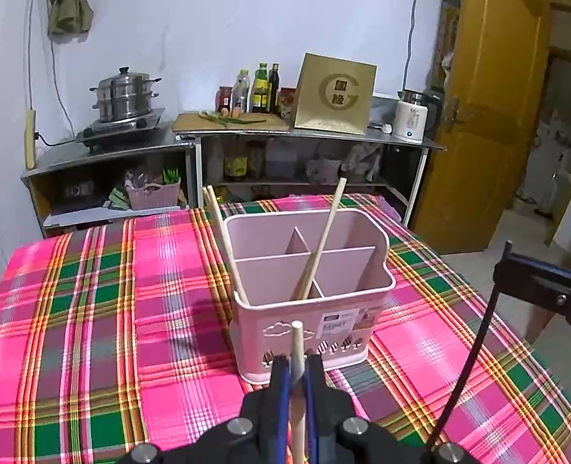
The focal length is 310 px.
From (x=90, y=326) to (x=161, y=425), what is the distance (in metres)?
0.172

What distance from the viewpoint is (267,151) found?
1521 mm

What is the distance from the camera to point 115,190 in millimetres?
1162

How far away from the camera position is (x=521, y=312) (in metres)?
1.433

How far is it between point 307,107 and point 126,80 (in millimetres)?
732

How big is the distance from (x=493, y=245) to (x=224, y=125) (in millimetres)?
2145

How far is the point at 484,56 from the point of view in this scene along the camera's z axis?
3.850 ft

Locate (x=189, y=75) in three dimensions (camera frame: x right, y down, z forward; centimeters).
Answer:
(-46.4, -78.5, 134.6)

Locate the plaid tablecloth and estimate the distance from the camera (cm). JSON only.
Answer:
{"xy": [107, 316], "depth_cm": 34.2}

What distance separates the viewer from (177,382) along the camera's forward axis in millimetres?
277

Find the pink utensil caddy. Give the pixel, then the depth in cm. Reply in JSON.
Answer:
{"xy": [310, 285], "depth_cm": 28.0}

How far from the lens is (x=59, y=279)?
1.288 feet

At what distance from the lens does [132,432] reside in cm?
22.1

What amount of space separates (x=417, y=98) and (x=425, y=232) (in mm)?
782

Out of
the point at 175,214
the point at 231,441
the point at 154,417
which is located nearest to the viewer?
the point at 231,441

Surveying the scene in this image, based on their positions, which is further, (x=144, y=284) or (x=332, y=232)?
(x=144, y=284)

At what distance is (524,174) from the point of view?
2750 mm

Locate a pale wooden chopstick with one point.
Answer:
(298, 417)

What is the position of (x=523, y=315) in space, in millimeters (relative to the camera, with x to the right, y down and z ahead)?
(1418, 430, 1410)

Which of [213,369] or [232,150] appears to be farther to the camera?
[232,150]
